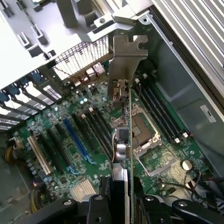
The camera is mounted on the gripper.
By my estimate, the gpu located at 128,144 is 12.9 centimeters from the camera.
By my estimate, the spot at pixel 98,109 is 38.8 centimeters from the camera.
By my estimate, the spot at pixel 108,192 is 11.1 centimeters from the camera.
